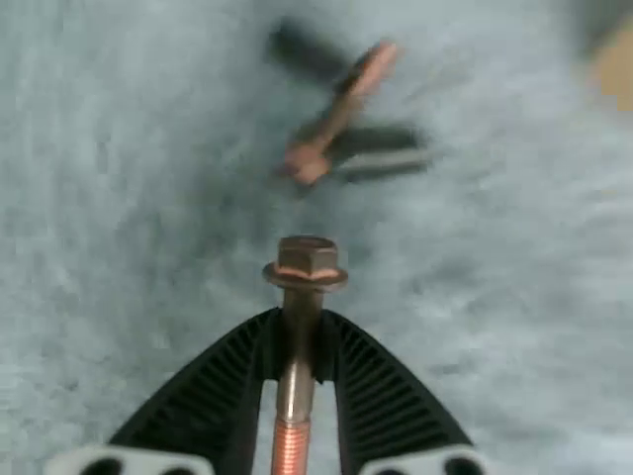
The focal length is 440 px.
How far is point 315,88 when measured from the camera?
19.1cm

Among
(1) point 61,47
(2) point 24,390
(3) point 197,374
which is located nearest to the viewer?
(3) point 197,374

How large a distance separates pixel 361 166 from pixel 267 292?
6.4 centimetres

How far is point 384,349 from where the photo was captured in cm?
10.9

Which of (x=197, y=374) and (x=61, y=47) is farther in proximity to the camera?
(x=61, y=47)

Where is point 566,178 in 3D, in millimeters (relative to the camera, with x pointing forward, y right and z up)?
(188, 100, 25)

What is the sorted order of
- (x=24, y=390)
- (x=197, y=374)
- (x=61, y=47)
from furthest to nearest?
(x=61, y=47)
(x=24, y=390)
(x=197, y=374)

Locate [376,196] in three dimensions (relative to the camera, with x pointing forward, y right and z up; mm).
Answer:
(183, 20, 17)

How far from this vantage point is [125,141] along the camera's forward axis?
183 millimetres

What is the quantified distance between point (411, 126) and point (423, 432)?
0.447 feet

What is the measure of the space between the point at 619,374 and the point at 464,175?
0.317 feet

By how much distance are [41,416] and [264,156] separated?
12.8cm

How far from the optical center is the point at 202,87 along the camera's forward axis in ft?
0.619

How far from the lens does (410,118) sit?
19.1 cm

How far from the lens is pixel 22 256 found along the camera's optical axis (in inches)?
6.79

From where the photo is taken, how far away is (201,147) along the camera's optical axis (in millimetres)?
184

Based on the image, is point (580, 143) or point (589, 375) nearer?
point (589, 375)

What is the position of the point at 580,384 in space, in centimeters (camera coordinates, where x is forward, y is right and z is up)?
(17.0, 9.6, -5.6)

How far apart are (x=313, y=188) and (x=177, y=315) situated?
0.072 metres

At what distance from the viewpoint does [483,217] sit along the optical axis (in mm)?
183

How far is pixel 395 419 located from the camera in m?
0.088

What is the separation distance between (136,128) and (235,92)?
43 mm

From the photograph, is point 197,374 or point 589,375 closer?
point 197,374
